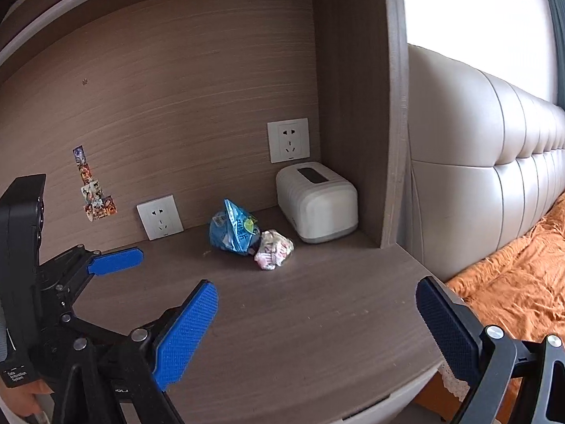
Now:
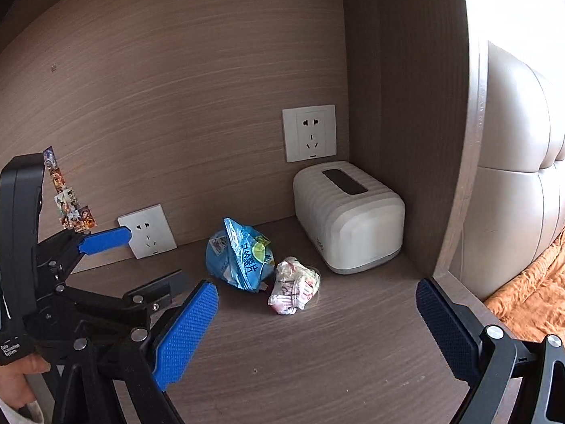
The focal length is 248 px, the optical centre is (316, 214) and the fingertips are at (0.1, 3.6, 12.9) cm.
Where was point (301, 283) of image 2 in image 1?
[278, 245]
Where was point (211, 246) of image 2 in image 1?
[214, 221]
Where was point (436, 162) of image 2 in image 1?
[375, 156]
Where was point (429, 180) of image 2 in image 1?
[371, 171]
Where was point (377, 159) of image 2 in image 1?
[338, 158]
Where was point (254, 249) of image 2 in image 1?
[245, 224]
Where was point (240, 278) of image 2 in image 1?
[235, 243]
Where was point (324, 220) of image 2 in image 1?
[296, 203]
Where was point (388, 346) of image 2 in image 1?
[342, 289]
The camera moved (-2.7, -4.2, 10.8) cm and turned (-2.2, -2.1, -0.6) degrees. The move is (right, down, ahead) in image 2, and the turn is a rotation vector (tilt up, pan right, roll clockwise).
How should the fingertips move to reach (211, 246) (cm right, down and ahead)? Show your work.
In image 1: (214, 221)
Lens distortion: small
With the camera's turn undone = (214, 221) rotated by (2.2, 2.1, 0.6) degrees = (224, 210)
Shift in y = 210 − 246 = -36 px
Pixels from centre = 210 − 214 = -4 px
Depth = (focal length × move down − pixels from centre × move ahead) / shift = (248 × (-4.2) − (-4) × 10.8) / (-36) = (-1041.6 − (-43.2)) / (-36) = -998.4 / (-36) = 27.7 cm
Right of the camera ≈ -12.6 cm
Down from the camera ≈ 3.8 cm
From the fingertips = (right, down, depth) − fingertips = (-12.6, 3.8, 27.7) − (0.1, 3.6, 12.9) = (-12.7, 0.2, 14.8) cm
If I closed now, would that point be between the fingertips? no
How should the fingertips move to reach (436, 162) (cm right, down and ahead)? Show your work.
In image 1: (375, 156)
Lens distortion: too large to triangulate
Estimated depth ≈ 23.3 cm
Right of the camera ≈ 12.6 cm
Down from the camera ≈ -5.4 cm
From the fingertips = (right, down, depth) − fingertips = (12.6, -5.4, 23.3) − (0.1, 3.6, 12.9) = (12.5, -9.0, 10.4) cm
If I closed now, would that point be between the fingertips? no
